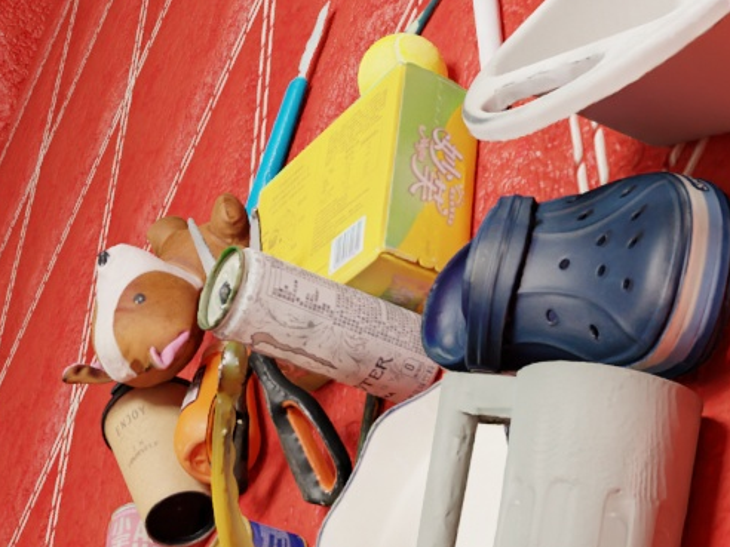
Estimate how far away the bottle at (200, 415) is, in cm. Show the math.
Opposite edges: (224, 347), (184, 470)
Actual span ≈ 10.2 cm
Apparent span = sqrt((224 - 184)^2 + (470 - 347)^2) = 129 px
Focal length ≈ 1360 px
Depth = focal length * actual span / apparent span = 1360 * 10.2 / 129 = 107.5 cm
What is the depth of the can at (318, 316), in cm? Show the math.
Opposite edges: (204, 284), (437, 370)
Actual span ≈ 15.3 cm
Apparent span = sqrt((437 - 204)^2 + (370 - 284)^2) = 248 px
Depth = focal length * actual span / apparent span = 1360 * 15.3 / 248 = 83.9 cm
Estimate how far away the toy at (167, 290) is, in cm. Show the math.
Opposite edges: (223, 193), (133, 387)
Actual span ≈ 17.6 cm
Apparent span = sqrt((223 - 133)^2 + (387 - 193)^2) = 214 px
Depth = focal length * actual span / apparent span = 1360 * 17.6 / 214 = 111.9 cm
